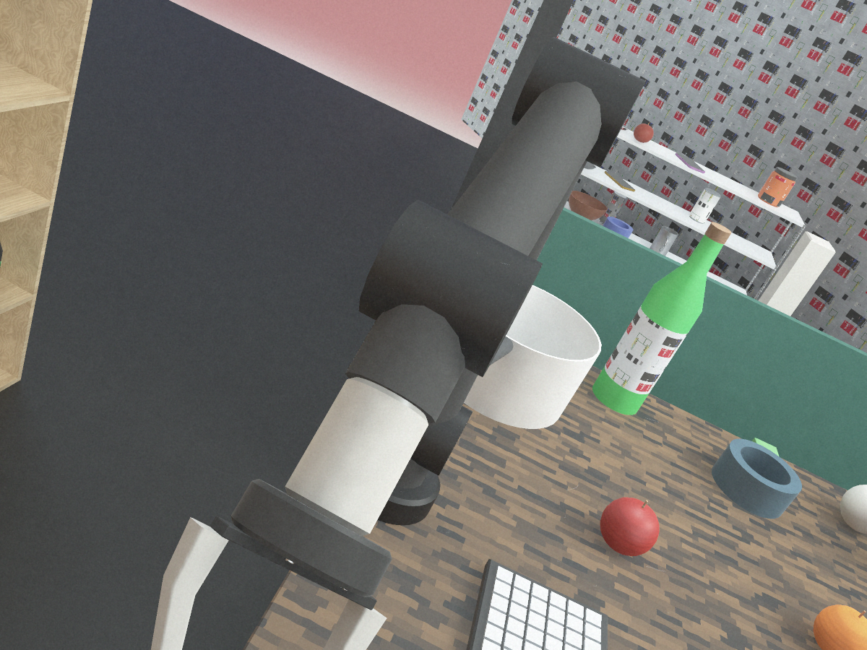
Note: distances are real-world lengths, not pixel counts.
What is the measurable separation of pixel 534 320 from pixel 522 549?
0.416m

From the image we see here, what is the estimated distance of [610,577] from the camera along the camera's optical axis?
2.845 ft

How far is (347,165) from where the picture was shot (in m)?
4.260

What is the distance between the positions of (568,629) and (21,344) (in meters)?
1.659

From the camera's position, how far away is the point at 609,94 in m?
0.583

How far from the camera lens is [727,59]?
4168 mm

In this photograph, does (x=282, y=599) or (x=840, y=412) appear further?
(x=840, y=412)

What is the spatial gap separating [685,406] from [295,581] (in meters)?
1.164

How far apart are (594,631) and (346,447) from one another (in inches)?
18.63

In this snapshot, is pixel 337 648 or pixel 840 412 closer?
pixel 337 648

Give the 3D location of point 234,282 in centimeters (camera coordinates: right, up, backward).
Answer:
(-69.4, 15.0, -281.1)

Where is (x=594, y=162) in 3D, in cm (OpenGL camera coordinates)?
(12.4, 12.5, -62.0)

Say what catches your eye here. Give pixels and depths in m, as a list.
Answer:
- bottle (658, 328): 1.128 m

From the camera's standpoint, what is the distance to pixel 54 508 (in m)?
1.730

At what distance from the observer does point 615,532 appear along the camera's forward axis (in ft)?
2.892

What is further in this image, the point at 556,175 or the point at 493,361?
the point at 493,361

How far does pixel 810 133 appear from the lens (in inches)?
148.21

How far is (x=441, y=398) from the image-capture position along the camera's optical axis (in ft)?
1.377
